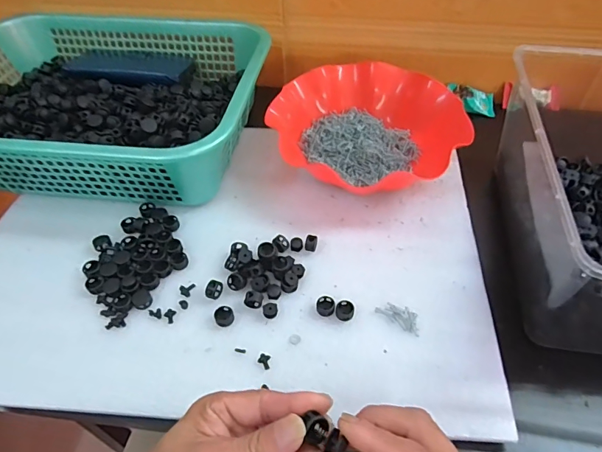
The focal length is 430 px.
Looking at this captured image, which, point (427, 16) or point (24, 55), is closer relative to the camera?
point (427, 16)

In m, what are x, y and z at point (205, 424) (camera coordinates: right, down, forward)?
(-0.059, 0.123, 0.269)

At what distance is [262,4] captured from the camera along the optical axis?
0.59 metres

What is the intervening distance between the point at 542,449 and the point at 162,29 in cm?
66.2

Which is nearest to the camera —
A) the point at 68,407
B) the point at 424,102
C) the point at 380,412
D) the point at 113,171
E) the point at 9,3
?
the point at 380,412

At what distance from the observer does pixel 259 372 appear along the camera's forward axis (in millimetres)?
368

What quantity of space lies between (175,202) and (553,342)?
1.316 feet

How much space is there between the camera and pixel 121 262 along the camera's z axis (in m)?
0.44

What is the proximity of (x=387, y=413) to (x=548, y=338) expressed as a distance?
0.20m

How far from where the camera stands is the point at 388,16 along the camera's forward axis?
0.59m

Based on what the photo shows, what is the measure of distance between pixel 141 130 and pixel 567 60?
22.92 inches

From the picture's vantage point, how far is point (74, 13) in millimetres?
629

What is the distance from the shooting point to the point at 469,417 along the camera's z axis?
0.33 meters

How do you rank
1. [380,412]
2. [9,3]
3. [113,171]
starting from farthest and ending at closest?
[9,3] > [113,171] > [380,412]

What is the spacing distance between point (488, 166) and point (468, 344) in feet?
1.05

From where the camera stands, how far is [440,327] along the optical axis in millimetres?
385

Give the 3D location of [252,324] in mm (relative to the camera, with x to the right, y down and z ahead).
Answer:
(-45, 91, 398)

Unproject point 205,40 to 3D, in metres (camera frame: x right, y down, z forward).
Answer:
(-0.135, -0.263, 0.616)

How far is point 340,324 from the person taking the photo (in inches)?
15.53

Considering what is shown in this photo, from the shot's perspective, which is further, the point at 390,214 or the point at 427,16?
the point at 427,16

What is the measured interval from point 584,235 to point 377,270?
0.20 m

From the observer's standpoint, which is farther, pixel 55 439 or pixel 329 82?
pixel 55 439

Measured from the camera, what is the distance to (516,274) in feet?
1.43
